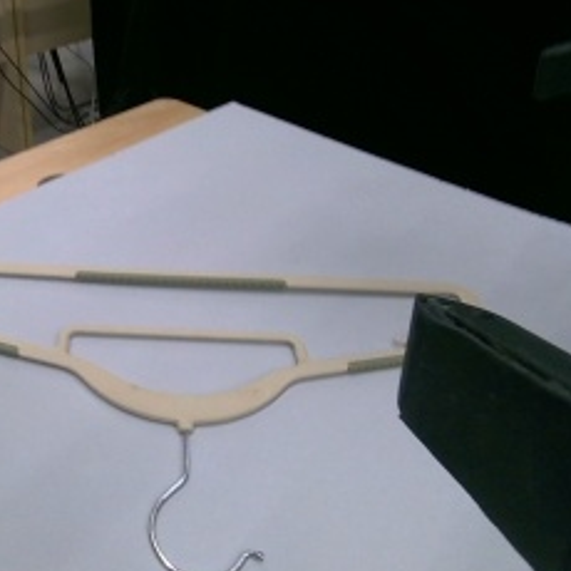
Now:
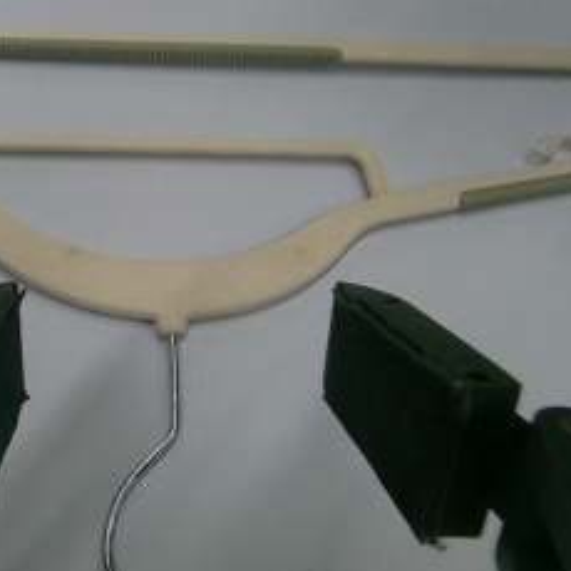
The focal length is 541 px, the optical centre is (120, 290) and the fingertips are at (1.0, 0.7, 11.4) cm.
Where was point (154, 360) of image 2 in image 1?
[176, 444]
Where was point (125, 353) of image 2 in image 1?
[161, 440]
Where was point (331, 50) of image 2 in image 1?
[280, 281]
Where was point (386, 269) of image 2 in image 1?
[304, 403]
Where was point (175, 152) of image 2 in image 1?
[190, 337]
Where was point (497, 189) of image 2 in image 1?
[370, 361]
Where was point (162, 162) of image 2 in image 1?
[183, 342]
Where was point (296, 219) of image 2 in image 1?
[255, 375]
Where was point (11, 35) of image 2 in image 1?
[101, 271]
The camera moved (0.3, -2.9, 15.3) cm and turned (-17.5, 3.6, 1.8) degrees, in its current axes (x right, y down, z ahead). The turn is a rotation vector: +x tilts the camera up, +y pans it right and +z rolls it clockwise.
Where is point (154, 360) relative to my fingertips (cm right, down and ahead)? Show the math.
Same point in image 1: (176, 444)
Lens distortion: small
With the camera's turn undone = (176, 444) rotated by (17.5, -3.6, -1.8) degrees = (142, 273)
Shift in y = 273 - 360 = -87 px
Pixels from centre = 273 - 290 = -17 px
Depth = (focal length * move down - pixels from centre * move ahead) / shift = (541 * (-2.9) - (-17) * 15.3) / (-87) = (-1568.9 - (-260.1)) / (-87) = -1308.8 / (-87) = 15.0 cm
Right of the camera = (x - centre x) * depth / focal length = (154 - 120) * 15.0 / 541 = 0.9 cm
Down from the camera = (y - centre y) * depth / focal length = (360 - 290) * 15.0 / 541 = 1.9 cm
Offset = (right, down, depth) - fingertips = (0.9, 1.9, 15.0) - (1.0, 0.7, 11.4) = (-0.1, 1.2, 3.6) cm
Between the fingers? no
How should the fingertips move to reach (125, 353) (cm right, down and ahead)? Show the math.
Same point in image 1: (161, 440)
Lens distortion: small
With the camera's turn undone = (161, 440) rotated by (17.5, -3.6, -1.8) degrees = (128, 270)
Shift in y = 270 - 353 = -83 px
Pixels from centre = 270 - 290 = -20 px
Depth = (focal length * move down - pixels from centre * move ahead) / shift = (541 * (-2.9) - (-20) * 15.3) / (-83) = (-1568.9 - (-306)) / (-83) = -1262.9 / (-83) = 15.2 cm
Right of the camera = (x - centre x) * depth / focal length = (125 - 120) * 15.2 / 541 = 0.1 cm
Down from the camera = (y - centre y) * depth / focal length = (353 - 290) * 15.2 / 541 = 1.8 cm
Offset = (right, down, depth) - fingertips = (0.1, 1.8, 15.2) - (1.0, 0.7, 11.4) = (-0.9, 1.1, 3.8) cm
Between the fingers? no
